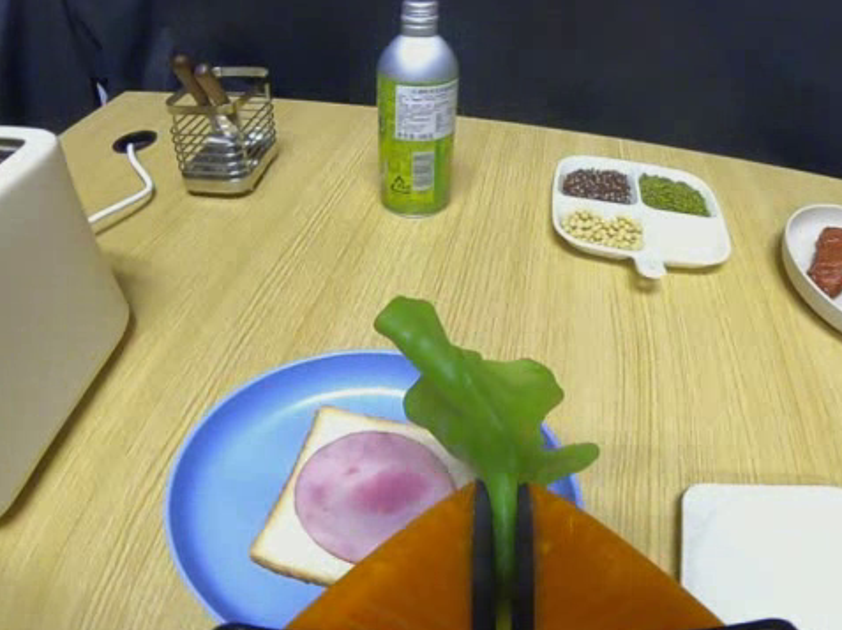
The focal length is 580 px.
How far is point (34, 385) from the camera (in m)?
0.232
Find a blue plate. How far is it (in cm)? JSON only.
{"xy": [235, 456], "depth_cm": 25.8}
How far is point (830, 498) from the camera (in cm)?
27.4
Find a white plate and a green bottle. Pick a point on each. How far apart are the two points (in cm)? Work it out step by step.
White plate: at (682, 239), depth ≈ 47.9 cm
Green bottle: at (415, 59), depth ≈ 40.6 cm
Offset across the image ≈ 26.6 cm
Depth offset = 47.9 - 40.6 = 7.3 cm
Total distance = √(offset across the image² + depth offset²) = √(26.6² + 7.3²) = 27.6 cm
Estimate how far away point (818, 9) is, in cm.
55.8
